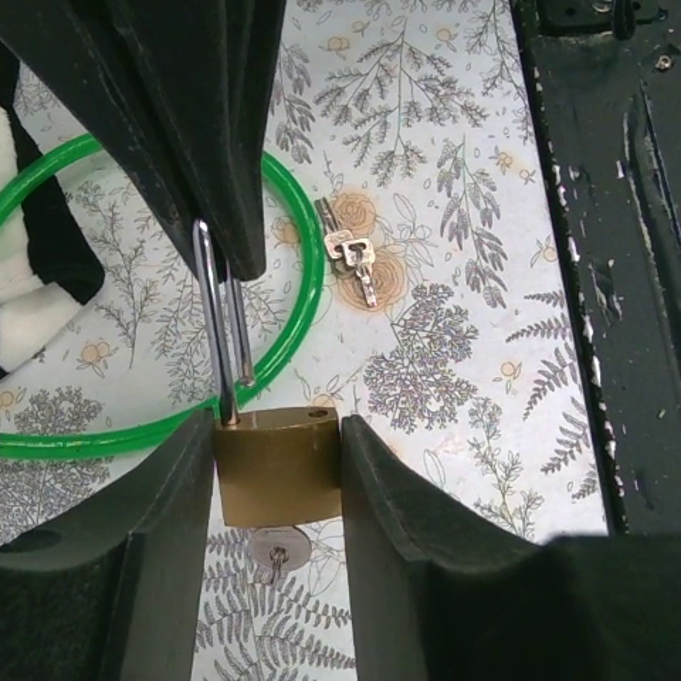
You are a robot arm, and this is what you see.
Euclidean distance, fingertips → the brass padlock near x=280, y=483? 1.5 cm
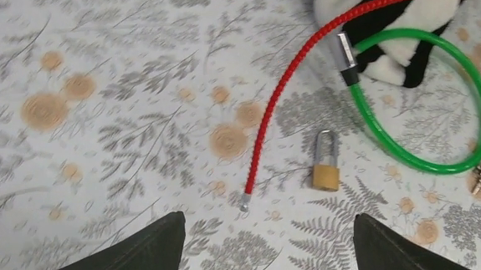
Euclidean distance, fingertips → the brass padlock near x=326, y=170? 25.6 cm
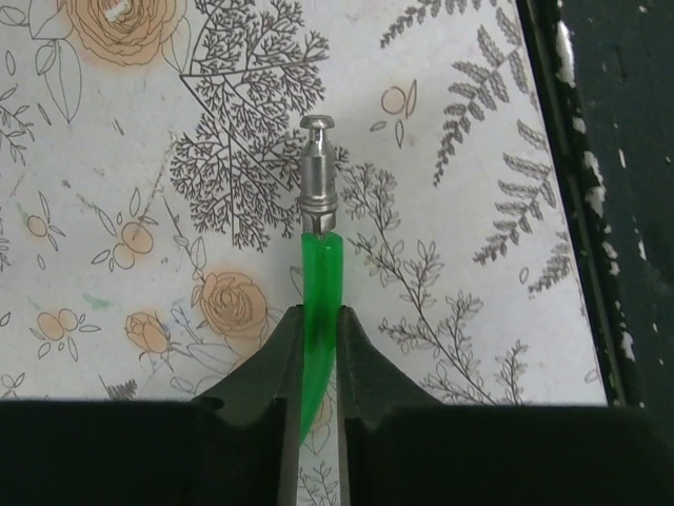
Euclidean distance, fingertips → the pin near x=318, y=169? 4.7 cm
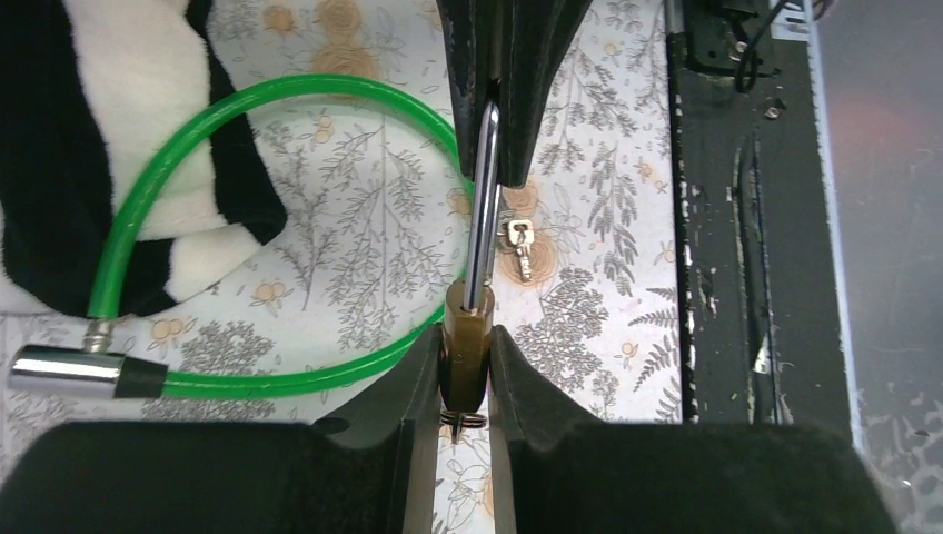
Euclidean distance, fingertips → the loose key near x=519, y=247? 17.1 cm
